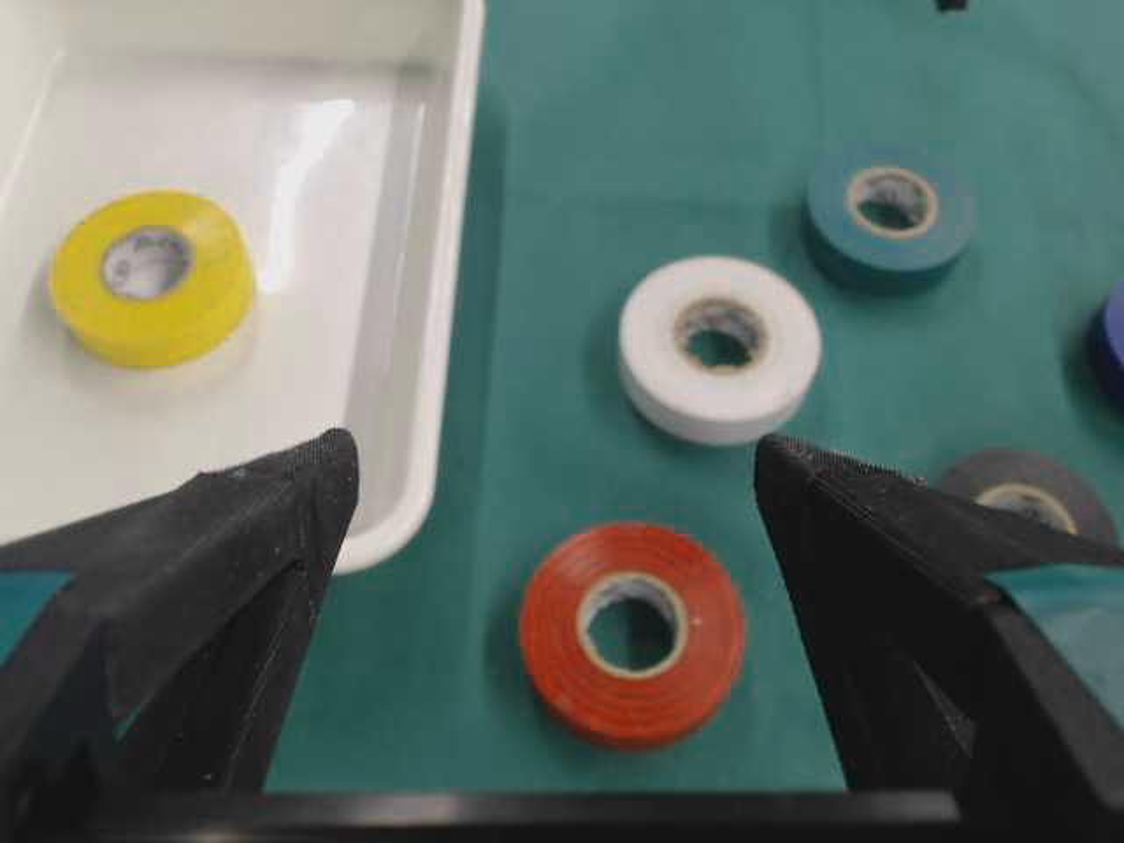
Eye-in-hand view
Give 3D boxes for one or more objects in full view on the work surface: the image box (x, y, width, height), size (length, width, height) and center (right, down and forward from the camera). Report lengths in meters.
1. teal tape roll: [806, 149, 170, 144]; [0.068, 0.067, 0.019]; [0.136, -0.083, 0.469] m

